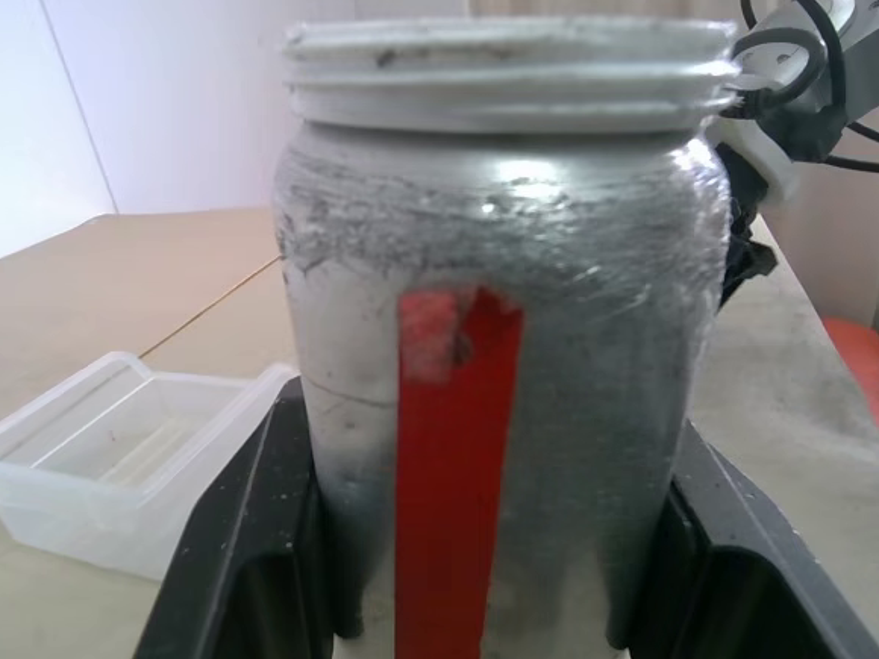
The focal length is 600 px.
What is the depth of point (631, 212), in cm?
5.6
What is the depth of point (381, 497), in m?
0.061
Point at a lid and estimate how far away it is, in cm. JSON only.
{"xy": [491, 73], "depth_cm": 5.4}
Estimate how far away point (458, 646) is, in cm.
6.7
